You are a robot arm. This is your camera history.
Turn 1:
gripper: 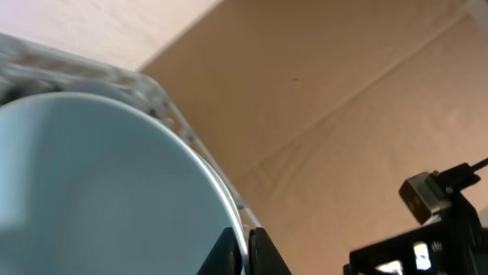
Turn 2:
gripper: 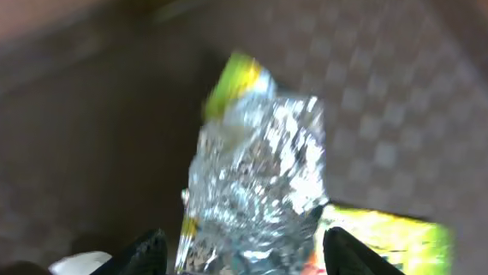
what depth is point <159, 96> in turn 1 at 62.2 cm
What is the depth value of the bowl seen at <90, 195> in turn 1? 13.3 cm
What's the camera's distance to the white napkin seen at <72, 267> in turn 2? 13.2 cm
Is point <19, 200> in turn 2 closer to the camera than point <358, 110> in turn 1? yes
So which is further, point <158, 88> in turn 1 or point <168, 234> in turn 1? point <158, 88> in turn 1
